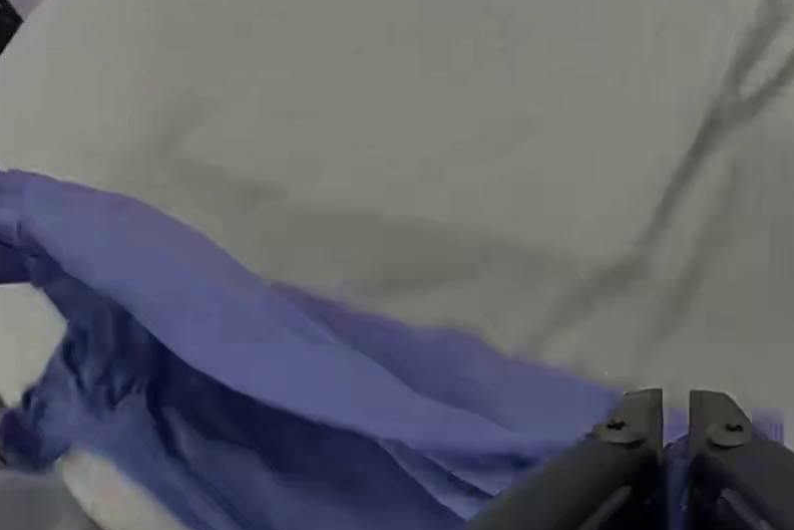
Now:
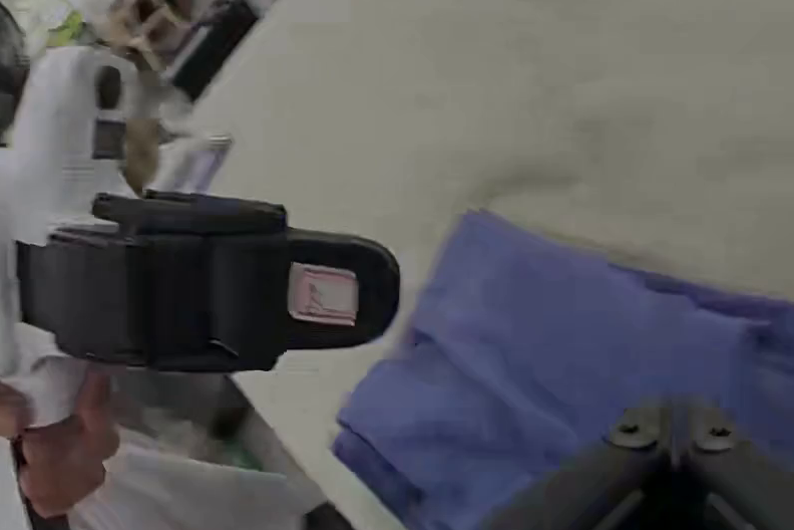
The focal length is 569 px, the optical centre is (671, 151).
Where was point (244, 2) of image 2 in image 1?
[8, 9]
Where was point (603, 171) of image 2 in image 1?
[191, 187]
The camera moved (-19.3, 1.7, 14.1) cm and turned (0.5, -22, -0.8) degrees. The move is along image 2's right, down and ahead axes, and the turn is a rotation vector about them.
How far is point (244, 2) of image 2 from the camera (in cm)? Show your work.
In image 1: (8, 9)
Lens distortion: too large to triangulate
Depth by eye ≈ 158.1 cm
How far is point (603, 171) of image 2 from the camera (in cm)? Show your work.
In image 1: (191, 187)
Lens distortion: too large to triangulate
Depth by eye ≈ 34.7 cm
